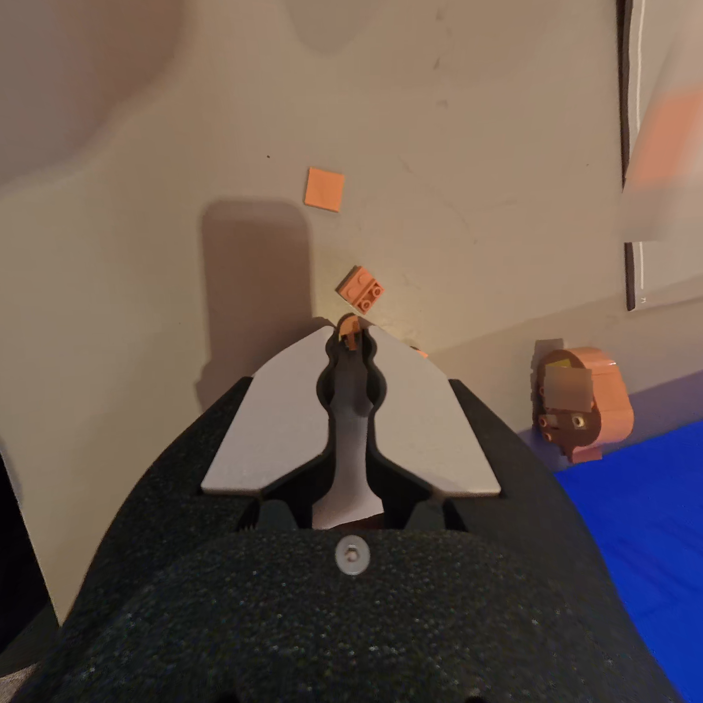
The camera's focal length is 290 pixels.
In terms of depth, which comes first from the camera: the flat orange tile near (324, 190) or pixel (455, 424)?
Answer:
pixel (455, 424)
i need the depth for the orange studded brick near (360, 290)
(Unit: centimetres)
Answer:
13.8
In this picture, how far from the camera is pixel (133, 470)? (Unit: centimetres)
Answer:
14.3
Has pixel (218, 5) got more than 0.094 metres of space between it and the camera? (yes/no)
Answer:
yes
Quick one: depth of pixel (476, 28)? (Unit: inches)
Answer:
5.3
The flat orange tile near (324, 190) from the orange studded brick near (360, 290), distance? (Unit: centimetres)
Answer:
4.8
